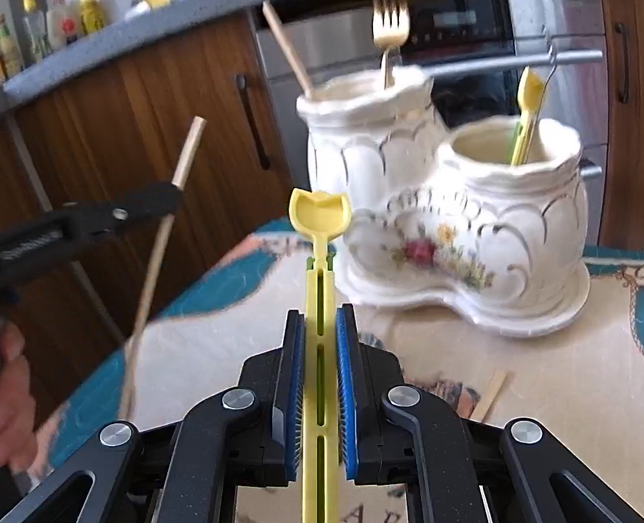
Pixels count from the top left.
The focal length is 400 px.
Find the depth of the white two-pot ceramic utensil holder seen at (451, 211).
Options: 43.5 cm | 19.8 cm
19.8 cm
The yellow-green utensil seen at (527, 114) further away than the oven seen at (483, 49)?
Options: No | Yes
No
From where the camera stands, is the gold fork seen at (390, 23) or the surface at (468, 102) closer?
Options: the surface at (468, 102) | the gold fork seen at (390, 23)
the gold fork seen at (390, 23)
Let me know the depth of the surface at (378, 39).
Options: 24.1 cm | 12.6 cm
24.1 cm
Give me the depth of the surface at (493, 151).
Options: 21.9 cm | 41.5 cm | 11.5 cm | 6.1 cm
21.9 cm
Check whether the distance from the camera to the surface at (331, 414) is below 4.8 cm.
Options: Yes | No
No
